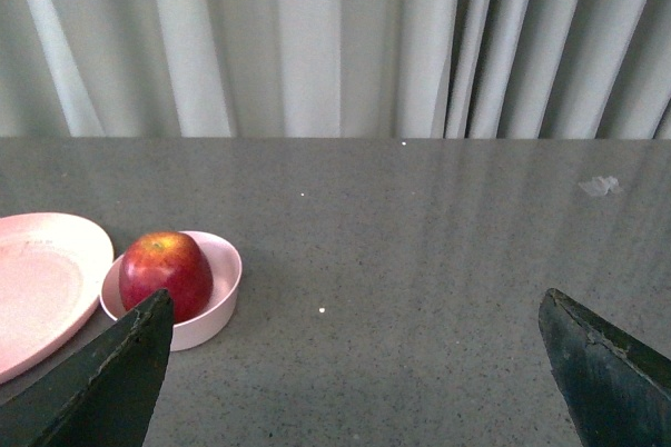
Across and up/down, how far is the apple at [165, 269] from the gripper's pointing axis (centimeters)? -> It's 13.1cm left and 15.2cm down.
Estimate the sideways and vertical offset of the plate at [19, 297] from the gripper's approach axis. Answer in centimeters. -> Shift 29.1cm left and 21.5cm down.
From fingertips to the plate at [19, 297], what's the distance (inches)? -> About 17.0in.
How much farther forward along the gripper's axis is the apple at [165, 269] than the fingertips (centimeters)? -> Close to 20.0cm.
